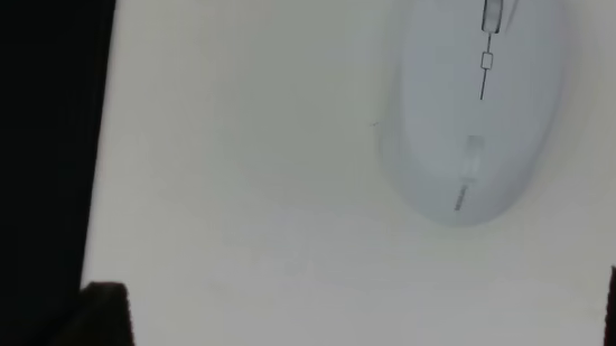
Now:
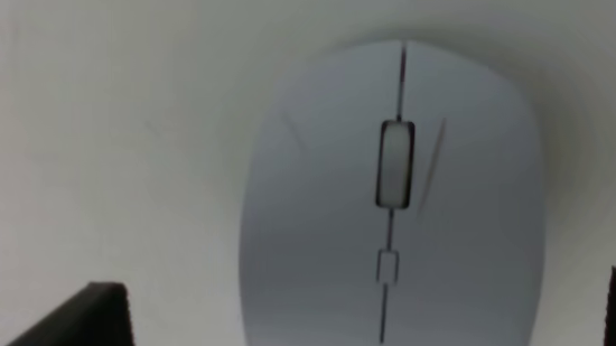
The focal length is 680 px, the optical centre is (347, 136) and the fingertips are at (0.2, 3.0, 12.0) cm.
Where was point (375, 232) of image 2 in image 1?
[480, 43]
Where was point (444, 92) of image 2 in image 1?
out of view
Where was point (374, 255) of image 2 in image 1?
[480, 53]
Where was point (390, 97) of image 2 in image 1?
out of view
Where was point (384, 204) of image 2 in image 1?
[486, 30]
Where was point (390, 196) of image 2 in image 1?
[489, 26]
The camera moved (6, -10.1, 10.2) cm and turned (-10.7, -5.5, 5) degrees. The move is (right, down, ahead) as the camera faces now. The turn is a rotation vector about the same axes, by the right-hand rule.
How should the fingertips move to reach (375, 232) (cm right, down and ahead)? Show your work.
Same point in image 1: (480, 43)
Lens distortion: small
With the camera's turn undone = (480, 43) rotated by (10.7, 5.5, -5) degrees = (542, -111)
Shift in y = -111 − 232 = -343 px
Pixels from centre = -111 − 136 = -247 px
Depth = (focal length × move down − pixels from centre × move ahead) ÷ shift = (680 × (-10.1) − (-247) × 10.2) ÷ (-343) = (-6868 − (-2519.4)) ÷ (-343) = -4348.6 ÷ (-343) = 12.7 cm
Right of the camera = (x − centre x) × depth ÷ focal length = (375 − 347) × 12.7 ÷ 680 = 0.5 cm
Down from the camera = (y − centre y) × depth ÷ focal length = (232 − 136) × 12.7 ÷ 680 = 1.8 cm
From the fingertips = (right, down, depth) − fingertips = (0.5, 1.8, 12.7) − (0.2, 3.0, 12.0) = (0.3, -1.2, 0.7) cm
Would closing now pinch that exact spot? maybe
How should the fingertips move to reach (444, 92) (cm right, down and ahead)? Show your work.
Same point in image 1: out of view, so can't triangulate
Depth ≈ 12.8 cm
Right of the camera = (x − centre x) × depth ÷ focal length = (444 − 347) × 12.8 ÷ 680 = 1.8 cm
Down from the camera = (y − centre y) × depth ÷ focal length = (92 − 136) × 12.8 ÷ 680 = -0.8 cm
From the fingertips = (right, down, depth) − fingertips = (1.8, -0.8, 12.8) − (0.2, 3.0, 12.0) = (1.6, -3.8, 0.8) cm
Would closing now pinch that exact spot? no
